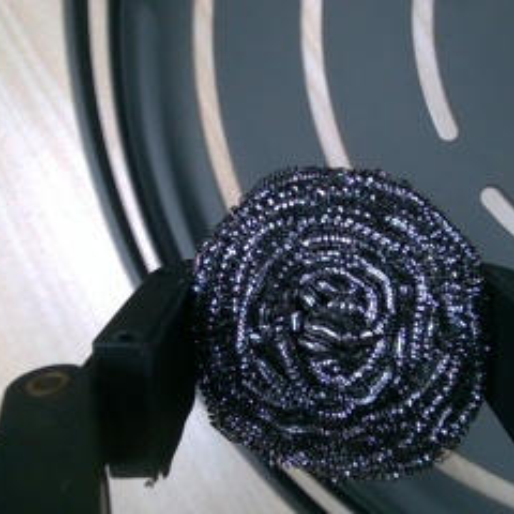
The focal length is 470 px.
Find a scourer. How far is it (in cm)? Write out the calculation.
Location: (341, 341)
Edge pixels: (335, 171), (346, 479)
Apparent span = √((346 - 335)² + (479 - 171)²) = 308 px
True span ≈ 5.6 cm
Distance from the camera = focal length × true span / apparent span = 470 × 5.6 / 308 = 8.5 cm
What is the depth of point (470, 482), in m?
0.162
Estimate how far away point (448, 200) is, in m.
0.165
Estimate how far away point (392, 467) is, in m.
0.085
